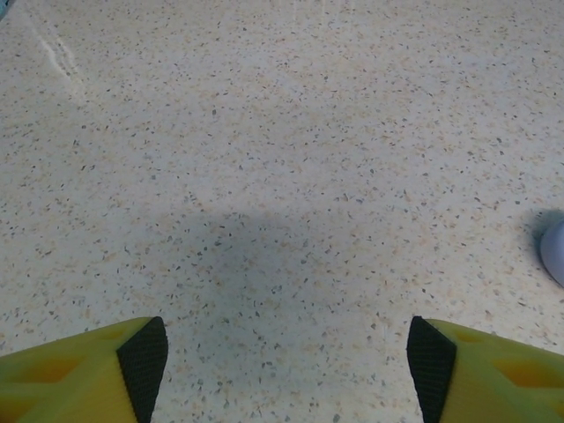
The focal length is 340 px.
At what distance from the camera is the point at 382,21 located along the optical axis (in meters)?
0.317

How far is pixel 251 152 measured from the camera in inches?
9.62

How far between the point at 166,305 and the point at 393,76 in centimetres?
24.3

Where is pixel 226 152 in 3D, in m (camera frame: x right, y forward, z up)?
(-0.040, 0.245, 0.042)

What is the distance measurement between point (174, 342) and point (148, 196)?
0.316 feet

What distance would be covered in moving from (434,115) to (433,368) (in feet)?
0.729

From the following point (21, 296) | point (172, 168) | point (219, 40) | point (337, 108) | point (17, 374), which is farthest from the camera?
point (219, 40)

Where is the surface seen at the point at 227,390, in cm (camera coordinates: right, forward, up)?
(-2.7, 17.1, -9.0)

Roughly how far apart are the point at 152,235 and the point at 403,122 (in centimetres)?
19.5

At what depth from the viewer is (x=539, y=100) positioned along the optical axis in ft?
0.869

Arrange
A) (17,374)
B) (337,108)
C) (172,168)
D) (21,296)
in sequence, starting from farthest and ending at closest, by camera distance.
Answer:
1. (337,108)
2. (172,168)
3. (21,296)
4. (17,374)

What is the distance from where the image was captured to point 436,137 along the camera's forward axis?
0.815ft

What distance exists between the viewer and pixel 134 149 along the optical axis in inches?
9.74

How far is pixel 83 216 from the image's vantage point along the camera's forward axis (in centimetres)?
22.1

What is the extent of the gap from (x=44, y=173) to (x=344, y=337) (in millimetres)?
228

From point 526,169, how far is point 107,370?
0.269 m

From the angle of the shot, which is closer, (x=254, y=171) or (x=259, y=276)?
(x=259, y=276)

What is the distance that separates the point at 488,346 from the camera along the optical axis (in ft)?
0.246

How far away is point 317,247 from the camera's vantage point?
0.208 metres

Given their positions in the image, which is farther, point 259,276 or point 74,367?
point 259,276

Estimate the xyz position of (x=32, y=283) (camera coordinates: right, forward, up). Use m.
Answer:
(-0.147, 0.200, -0.043)

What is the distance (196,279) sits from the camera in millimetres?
200

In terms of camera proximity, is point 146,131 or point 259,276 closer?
point 259,276
